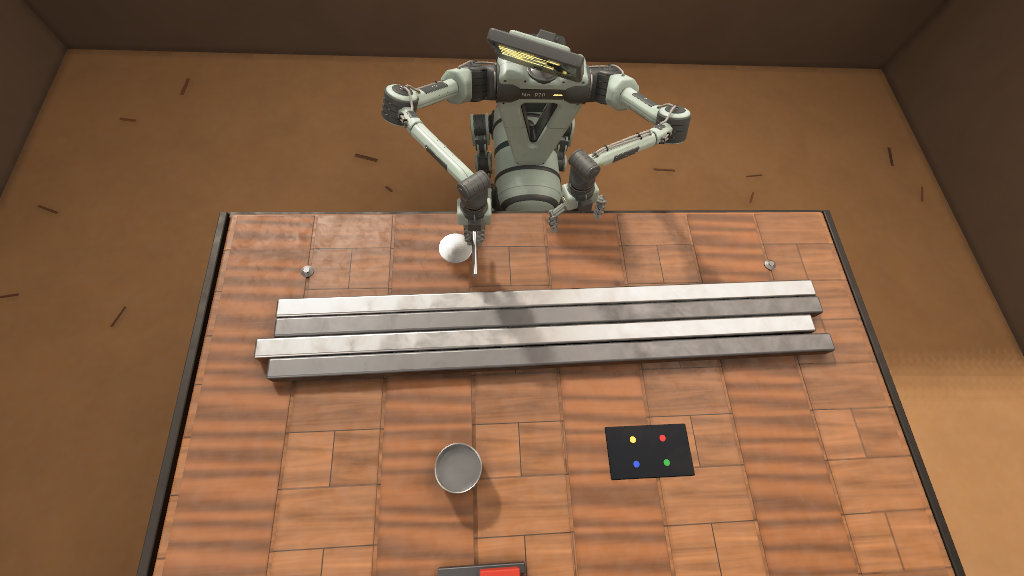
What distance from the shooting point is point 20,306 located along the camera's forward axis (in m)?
2.03

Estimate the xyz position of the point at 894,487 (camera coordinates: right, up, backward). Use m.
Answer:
(1.001, -0.522, -1.214)

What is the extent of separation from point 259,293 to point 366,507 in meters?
0.65

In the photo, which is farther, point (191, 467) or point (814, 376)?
point (814, 376)

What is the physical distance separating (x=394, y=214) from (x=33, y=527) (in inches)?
71.46

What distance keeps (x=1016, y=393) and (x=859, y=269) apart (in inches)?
34.15

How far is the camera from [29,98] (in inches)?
93.94

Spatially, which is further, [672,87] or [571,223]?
[672,87]

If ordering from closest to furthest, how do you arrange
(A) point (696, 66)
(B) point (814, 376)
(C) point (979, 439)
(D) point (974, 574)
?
(B) point (814, 376) < (D) point (974, 574) < (C) point (979, 439) < (A) point (696, 66)

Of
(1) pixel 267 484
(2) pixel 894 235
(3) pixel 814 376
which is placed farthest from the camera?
(2) pixel 894 235

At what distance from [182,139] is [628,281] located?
2.45 meters

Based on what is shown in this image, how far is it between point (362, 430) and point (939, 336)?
274.5cm

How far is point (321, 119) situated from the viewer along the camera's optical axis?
8.378 ft

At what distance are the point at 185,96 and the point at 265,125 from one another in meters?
0.49

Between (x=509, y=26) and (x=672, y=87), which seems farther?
(x=672, y=87)

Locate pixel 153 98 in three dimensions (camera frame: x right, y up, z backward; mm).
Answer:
(-1954, 1033, -2527)

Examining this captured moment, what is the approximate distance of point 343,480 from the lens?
1.13 meters

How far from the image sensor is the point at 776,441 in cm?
123.9

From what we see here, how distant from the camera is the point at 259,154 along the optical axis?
2.43 metres

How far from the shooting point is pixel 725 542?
113.3 centimetres

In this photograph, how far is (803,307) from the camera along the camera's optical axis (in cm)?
135.8

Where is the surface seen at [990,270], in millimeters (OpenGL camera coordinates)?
(2509, 92, -2432)

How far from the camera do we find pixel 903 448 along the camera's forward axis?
4.134 ft
